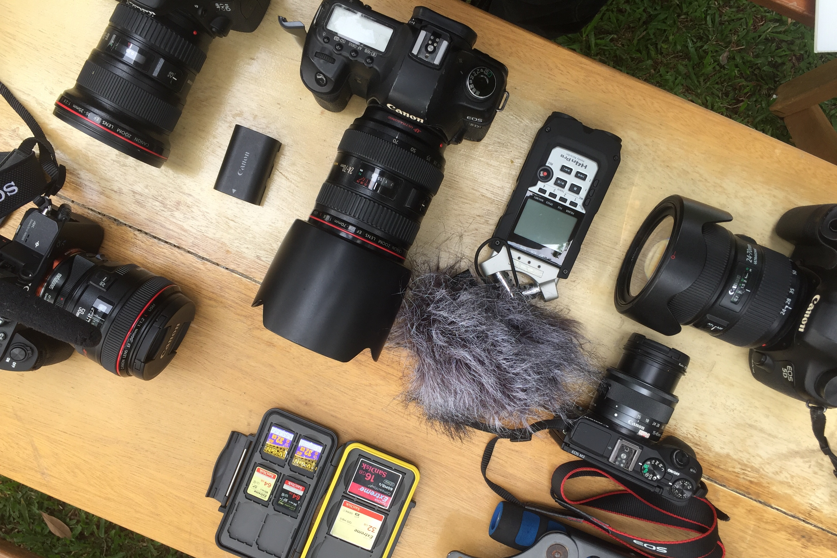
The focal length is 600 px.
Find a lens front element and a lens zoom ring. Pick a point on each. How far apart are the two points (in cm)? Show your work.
Lens front element: pixel (651, 255), depth: about 47.5 cm
Lens zoom ring: pixel (392, 158), depth: about 42.4 cm
Difference across the image: about 21.5 cm
Depth difference = 47.5 - 42.4 = 5.1 cm
Total distance = sqrt(difference across the image^2 + depth difference^2) = sqrt(21.5^2 + 5.1^2) = 22.1 cm
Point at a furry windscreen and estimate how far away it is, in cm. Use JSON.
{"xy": [487, 354], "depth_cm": 44.8}
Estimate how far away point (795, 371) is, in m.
0.440
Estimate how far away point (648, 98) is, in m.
0.495
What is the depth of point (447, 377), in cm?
45.0
